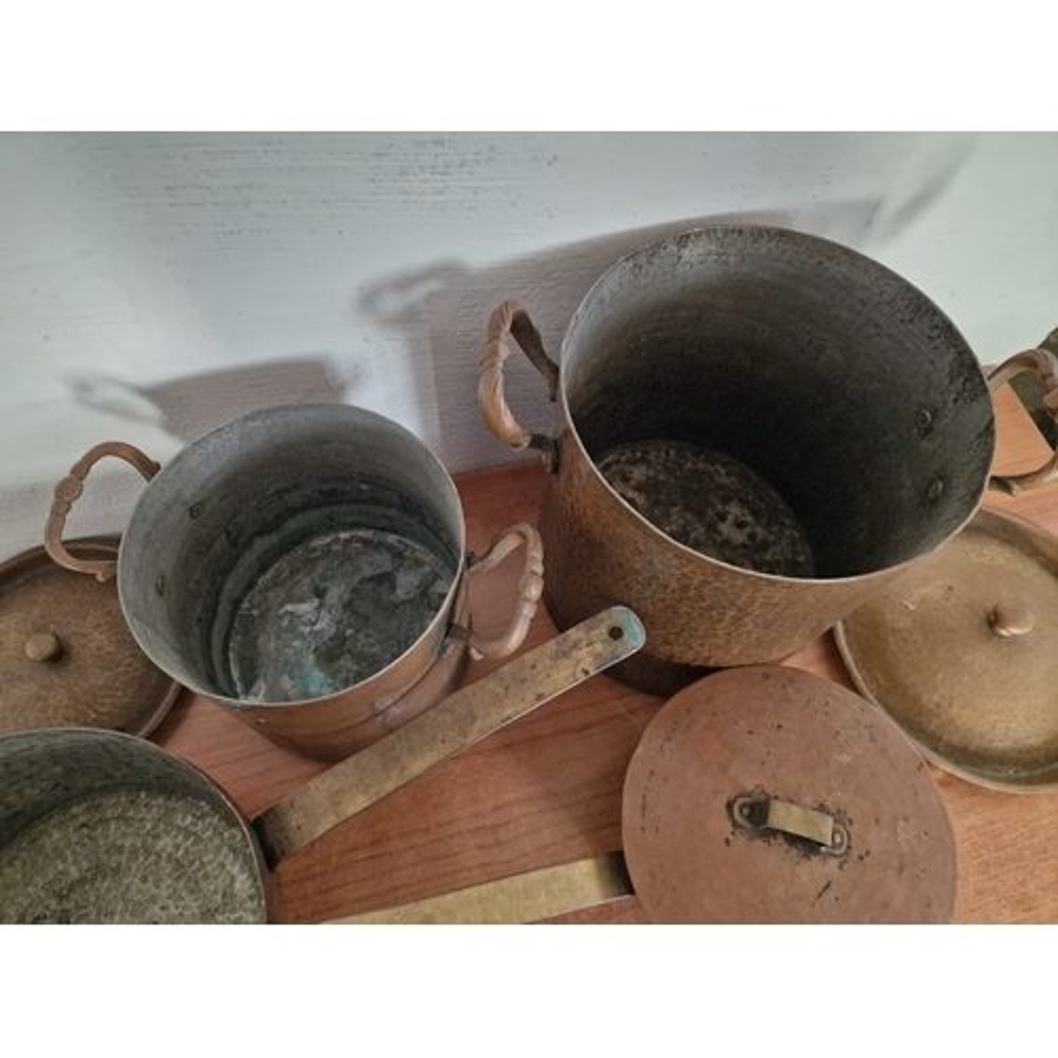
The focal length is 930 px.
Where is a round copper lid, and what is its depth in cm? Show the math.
Pixel: (783, 811)
Endpoints: (627, 777), (953, 849)
Size in the image = sqrt((953 - 627)^2 + (849 - 777)^2) = 334 px
Real size ≈ 16.2 cm
Depth = focal length * real size / size in the image = 930 * 16.2 / 334 = 45.1 cm
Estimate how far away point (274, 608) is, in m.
0.541
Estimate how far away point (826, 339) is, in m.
0.507
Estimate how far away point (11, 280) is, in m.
0.405
